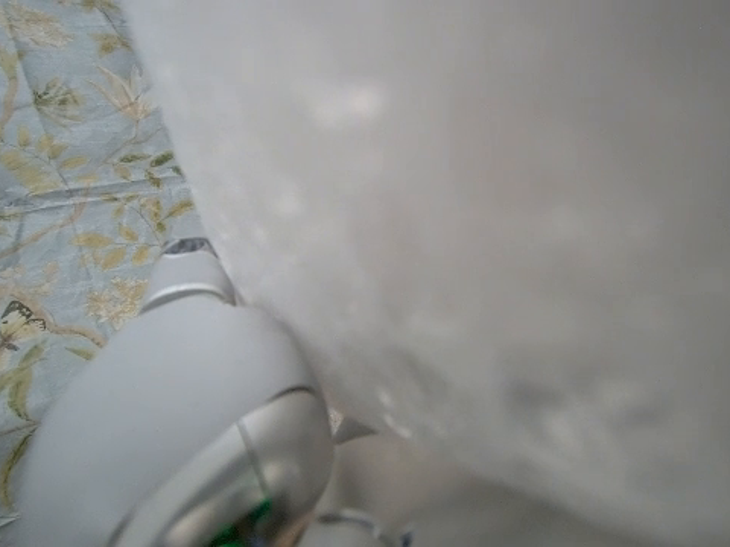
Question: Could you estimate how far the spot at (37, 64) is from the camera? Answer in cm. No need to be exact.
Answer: Approx. 55 cm.

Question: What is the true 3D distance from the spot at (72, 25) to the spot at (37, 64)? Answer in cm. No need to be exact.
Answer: Approx. 9 cm.

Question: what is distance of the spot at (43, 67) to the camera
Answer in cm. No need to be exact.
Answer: Approx. 55 cm.

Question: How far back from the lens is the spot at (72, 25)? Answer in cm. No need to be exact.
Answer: Approx. 59 cm.

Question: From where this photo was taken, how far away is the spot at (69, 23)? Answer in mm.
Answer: Approx. 588 mm.

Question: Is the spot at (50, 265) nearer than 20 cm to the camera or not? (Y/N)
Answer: N.

